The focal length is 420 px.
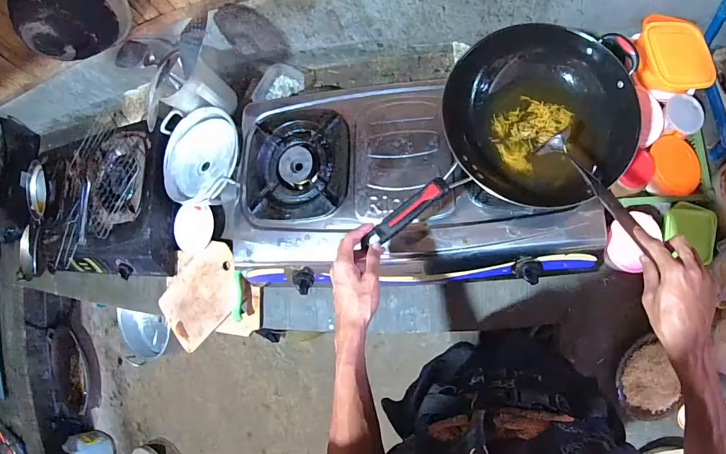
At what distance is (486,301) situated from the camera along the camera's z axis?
76.5 centimetres

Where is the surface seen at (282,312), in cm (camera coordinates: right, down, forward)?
(-17.9, 18.4, 87.4)

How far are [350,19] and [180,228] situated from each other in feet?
2.601

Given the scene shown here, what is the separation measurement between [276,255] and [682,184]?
0.790m

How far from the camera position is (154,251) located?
87.3 cm

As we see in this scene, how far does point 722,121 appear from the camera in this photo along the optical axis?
1.991ft

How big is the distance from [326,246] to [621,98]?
0.571m

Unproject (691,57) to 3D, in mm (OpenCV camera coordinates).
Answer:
(601, -313, 541)

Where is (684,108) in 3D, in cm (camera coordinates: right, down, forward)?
(60.7, -22.1, 59.3)

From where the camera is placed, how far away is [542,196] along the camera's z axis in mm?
623

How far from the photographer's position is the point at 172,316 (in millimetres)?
916

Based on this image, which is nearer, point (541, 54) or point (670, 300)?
point (670, 300)

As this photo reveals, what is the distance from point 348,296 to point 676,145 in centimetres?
67.0

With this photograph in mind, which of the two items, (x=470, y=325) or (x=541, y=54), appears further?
(x=470, y=325)

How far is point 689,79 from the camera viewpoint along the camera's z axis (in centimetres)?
55.0

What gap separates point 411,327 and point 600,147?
48.7cm

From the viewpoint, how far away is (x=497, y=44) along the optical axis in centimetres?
57.8

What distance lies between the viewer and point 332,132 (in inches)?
30.17

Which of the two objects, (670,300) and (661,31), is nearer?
(670,300)

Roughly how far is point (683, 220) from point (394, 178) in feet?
1.827

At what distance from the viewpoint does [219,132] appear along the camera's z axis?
881 millimetres
